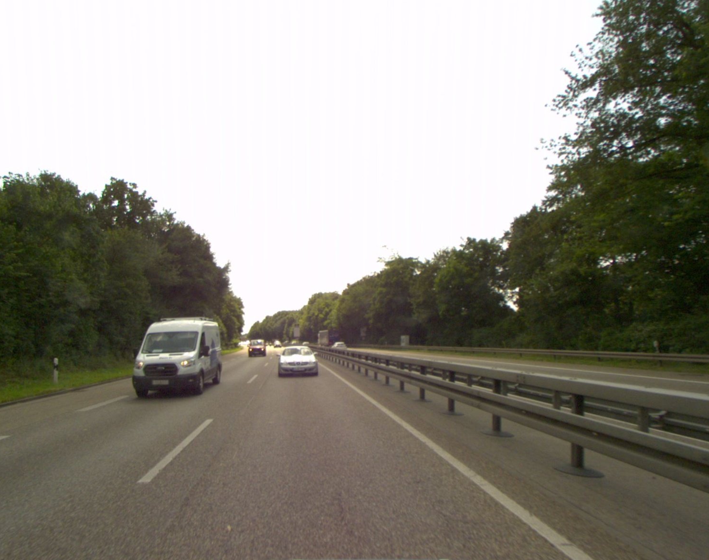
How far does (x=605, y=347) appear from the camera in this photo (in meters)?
28.5

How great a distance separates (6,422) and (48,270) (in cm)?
1248

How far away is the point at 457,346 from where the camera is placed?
50881mm

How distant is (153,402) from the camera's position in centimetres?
1172

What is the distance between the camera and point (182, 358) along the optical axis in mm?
12317

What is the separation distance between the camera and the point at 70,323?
21509mm

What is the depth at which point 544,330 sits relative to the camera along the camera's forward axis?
35795mm

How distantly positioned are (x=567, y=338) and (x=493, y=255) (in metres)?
17.4

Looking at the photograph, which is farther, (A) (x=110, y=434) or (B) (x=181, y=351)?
(B) (x=181, y=351)

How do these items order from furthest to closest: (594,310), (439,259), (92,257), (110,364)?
1. (439,259)
2. (594,310)
3. (110,364)
4. (92,257)

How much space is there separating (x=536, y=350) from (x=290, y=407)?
99.7 feet

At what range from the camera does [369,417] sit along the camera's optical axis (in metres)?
9.18

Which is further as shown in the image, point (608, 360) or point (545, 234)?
point (545, 234)

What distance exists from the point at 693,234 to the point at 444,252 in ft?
114

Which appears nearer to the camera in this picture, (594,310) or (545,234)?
(594,310)

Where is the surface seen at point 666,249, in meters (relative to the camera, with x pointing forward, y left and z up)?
(24.67, -15.46, 1.29)

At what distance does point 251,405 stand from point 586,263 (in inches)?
1247

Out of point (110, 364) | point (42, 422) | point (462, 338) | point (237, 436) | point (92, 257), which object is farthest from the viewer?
point (462, 338)

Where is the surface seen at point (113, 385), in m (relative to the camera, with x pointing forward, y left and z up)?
(17.32, 10.52, -4.52)

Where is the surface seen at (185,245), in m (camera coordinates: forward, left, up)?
(44.18, 17.63, 3.54)

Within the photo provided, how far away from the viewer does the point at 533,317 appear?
1441 inches

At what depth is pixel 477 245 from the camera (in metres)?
49.2

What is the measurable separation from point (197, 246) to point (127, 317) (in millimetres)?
20569
